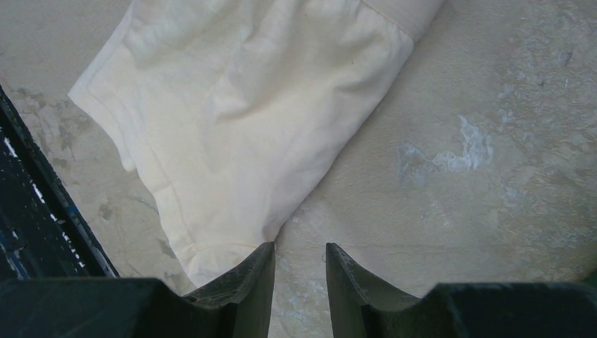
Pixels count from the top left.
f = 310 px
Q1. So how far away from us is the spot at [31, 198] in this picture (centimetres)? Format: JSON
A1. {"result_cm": 26.0}

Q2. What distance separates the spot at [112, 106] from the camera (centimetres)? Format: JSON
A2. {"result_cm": 23.4}

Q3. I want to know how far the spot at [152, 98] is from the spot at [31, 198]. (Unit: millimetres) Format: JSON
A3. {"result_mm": 153}

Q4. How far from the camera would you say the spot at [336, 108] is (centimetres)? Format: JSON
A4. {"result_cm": 17.5}

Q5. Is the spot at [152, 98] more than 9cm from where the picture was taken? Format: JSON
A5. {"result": true}

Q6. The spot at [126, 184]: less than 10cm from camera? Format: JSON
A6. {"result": false}

